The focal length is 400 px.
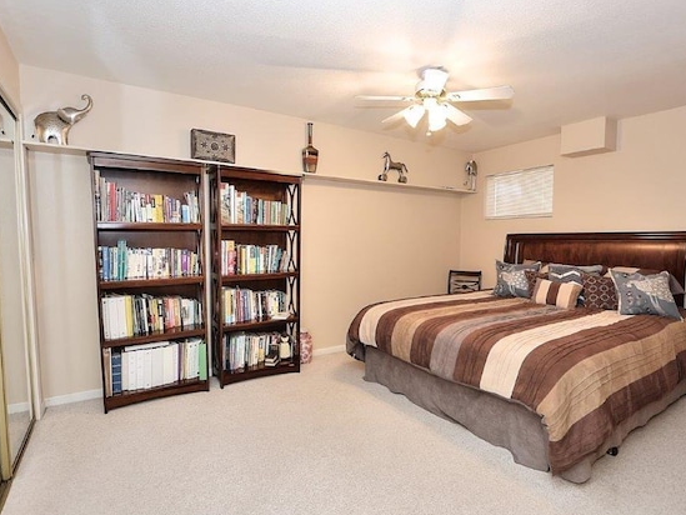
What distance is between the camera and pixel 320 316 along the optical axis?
4.19m

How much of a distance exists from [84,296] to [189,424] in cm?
130

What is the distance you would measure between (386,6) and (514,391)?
6.87 feet

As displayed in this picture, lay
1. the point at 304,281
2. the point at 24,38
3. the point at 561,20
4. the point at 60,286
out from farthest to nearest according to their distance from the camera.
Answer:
the point at 304,281 > the point at 60,286 > the point at 24,38 > the point at 561,20

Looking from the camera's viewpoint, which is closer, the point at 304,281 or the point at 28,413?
the point at 28,413

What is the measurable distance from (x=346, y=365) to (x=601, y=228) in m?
2.86

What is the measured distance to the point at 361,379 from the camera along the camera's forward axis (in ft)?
11.5

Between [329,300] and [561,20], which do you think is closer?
[561,20]

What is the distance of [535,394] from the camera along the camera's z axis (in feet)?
6.59

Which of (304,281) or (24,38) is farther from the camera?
(304,281)

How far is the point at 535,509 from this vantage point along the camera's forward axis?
1836 millimetres

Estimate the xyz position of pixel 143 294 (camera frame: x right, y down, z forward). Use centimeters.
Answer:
(-161, 30, 325)

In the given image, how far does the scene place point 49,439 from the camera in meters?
2.49

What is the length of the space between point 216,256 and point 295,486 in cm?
190

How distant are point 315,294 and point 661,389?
2902 mm

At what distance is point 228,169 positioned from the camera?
3270 mm

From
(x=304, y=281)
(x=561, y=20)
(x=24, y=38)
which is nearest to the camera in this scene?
(x=561, y=20)

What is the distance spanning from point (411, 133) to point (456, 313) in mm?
2189

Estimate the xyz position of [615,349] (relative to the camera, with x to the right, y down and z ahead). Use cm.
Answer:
(160, 54, 228)

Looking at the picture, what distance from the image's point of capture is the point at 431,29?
2.15m

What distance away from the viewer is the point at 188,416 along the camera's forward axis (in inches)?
110

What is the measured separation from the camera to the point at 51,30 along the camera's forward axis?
2.30 meters

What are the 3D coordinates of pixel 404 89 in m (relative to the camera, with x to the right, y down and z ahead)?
(0.47, -1.29, 3.03)
